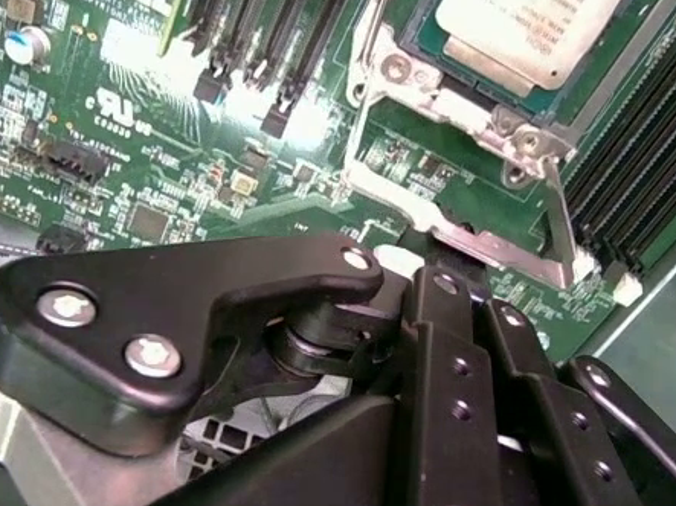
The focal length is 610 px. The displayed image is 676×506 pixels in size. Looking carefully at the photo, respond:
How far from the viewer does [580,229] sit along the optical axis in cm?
19.2

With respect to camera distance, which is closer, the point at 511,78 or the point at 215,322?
the point at 215,322

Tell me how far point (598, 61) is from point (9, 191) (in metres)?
0.192

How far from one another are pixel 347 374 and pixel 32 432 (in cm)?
5.7

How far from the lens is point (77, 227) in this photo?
216 millimetres

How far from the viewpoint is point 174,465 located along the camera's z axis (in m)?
0.074

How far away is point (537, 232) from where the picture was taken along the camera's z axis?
203mm

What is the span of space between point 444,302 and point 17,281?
70mm

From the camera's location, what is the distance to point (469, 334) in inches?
4.22

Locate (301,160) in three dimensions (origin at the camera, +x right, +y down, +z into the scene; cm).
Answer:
(-1.1, -2.9, 19.7)

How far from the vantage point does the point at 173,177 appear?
0.203 metres

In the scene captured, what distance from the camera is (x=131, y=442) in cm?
6.9

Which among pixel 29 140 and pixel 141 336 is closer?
pixel 141 336

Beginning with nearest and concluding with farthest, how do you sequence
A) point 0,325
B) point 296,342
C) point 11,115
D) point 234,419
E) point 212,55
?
point 0,325 → point 296,342 → point 212,55 → point 11,115 → point 234,419

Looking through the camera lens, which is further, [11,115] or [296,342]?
[11,115]

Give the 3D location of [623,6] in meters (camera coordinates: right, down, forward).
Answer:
(0.079, -0.068, 0.163)

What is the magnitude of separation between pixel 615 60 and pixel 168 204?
0.148 meters

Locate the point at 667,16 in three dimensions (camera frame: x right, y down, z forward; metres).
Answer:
(0.093, -0.067, 0.164)

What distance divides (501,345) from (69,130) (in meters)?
0.154

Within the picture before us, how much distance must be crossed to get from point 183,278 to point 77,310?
17mm

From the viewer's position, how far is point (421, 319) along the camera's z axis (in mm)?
103

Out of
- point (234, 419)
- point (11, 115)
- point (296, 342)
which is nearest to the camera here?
point (296, 342)

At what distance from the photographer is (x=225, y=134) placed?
195mm
